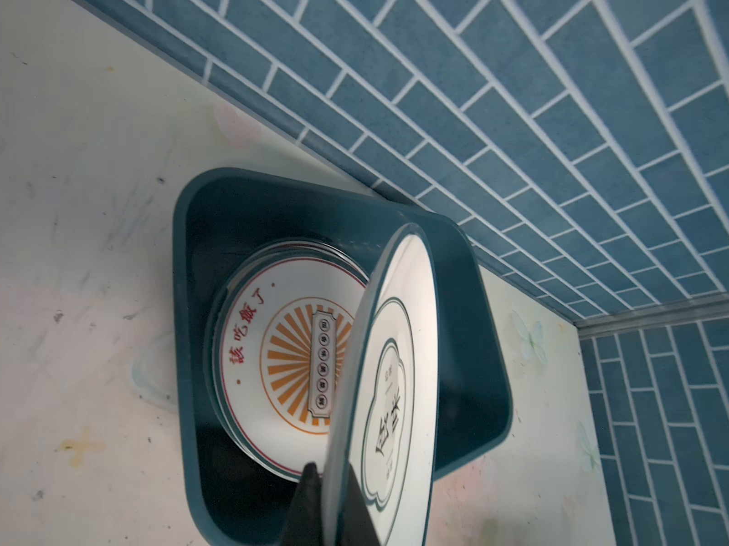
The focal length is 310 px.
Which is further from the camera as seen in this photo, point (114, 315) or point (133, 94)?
point (133, 94)

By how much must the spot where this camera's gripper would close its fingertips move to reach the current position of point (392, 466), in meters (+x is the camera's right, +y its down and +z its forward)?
(0.028, 0.043, 0.078)

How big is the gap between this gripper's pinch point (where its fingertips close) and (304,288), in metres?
0.18

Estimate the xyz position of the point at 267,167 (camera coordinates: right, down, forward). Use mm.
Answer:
(-112, -110, 343)

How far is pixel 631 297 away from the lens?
691 mm

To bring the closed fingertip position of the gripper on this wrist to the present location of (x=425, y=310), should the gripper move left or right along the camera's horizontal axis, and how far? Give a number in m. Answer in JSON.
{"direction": "right", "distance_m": 0.052}

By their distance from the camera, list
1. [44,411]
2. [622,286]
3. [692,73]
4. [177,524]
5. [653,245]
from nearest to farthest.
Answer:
[44,411], [177,524], [692,73], [653,245], [622,286]

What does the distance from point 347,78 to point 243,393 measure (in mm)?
315

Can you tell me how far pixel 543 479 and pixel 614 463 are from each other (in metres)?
0.31

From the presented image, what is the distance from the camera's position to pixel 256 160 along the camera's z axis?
336 millimetres

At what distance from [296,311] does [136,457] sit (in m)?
0.15

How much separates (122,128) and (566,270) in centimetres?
70.3

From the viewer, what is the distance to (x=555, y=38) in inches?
12.30

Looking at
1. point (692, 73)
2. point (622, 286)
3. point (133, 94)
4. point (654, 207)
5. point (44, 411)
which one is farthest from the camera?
point (622, 286)

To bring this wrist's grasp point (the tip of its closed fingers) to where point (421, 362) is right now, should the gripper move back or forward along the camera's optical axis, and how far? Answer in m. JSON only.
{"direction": "forward", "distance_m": 0.120}

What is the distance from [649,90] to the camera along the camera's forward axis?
0.35m

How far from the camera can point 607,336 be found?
0.78 m

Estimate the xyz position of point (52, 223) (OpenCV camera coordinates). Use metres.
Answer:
(-0.232, -0.035, 0.202)

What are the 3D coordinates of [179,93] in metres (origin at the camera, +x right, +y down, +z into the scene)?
(-0.189, -0.170, 0.302)

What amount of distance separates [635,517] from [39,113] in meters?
1.03

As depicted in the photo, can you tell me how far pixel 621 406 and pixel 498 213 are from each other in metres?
0.53

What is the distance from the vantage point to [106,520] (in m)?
0.17

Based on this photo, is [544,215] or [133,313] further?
[544,215]

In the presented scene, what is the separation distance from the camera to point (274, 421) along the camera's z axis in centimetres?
21.2

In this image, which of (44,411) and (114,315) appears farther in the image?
(114,315)

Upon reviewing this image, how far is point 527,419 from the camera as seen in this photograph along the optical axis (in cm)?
52.1

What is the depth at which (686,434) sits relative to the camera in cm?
62.7
